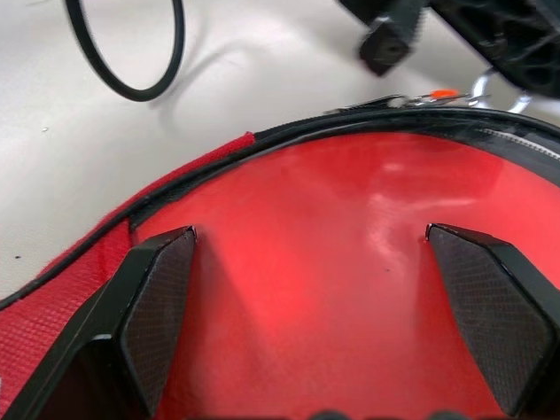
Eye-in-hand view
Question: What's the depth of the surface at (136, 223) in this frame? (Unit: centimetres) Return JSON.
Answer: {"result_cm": 10.7}

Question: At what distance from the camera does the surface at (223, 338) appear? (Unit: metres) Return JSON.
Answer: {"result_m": 0.088}

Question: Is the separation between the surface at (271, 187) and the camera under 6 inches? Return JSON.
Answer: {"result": true}

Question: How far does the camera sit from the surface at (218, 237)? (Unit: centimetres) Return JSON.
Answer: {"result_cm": 10.2}

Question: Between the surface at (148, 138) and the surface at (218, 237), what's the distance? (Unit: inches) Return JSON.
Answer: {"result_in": 2.4}

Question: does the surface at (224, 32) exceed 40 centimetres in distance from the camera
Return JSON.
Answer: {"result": false}

